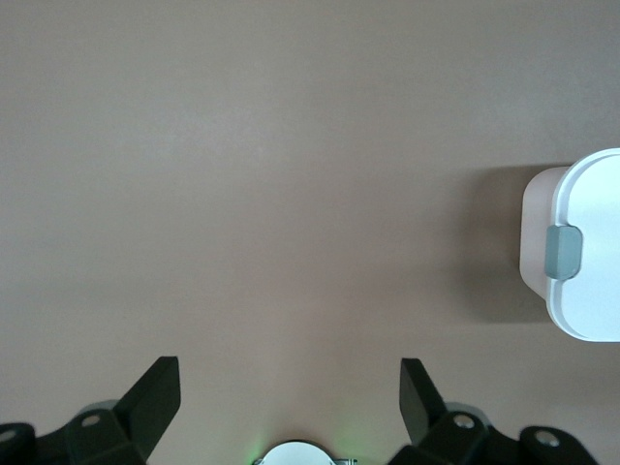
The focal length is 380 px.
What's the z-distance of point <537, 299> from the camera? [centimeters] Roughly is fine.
61 centimeters
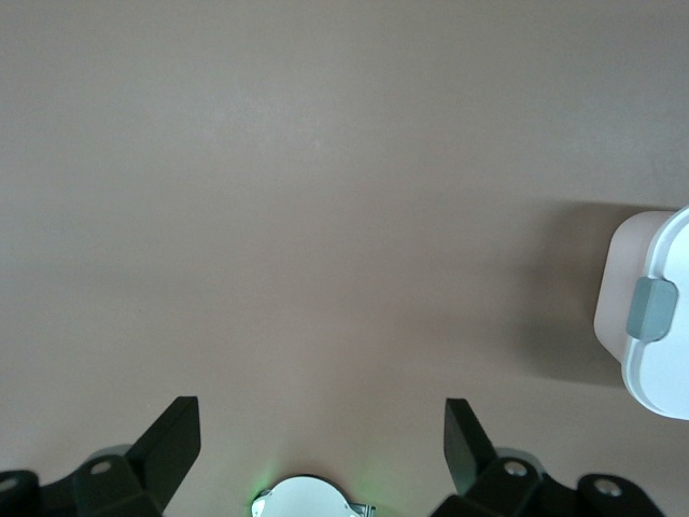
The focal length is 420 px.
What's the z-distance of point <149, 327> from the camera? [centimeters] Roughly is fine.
66 centimeters
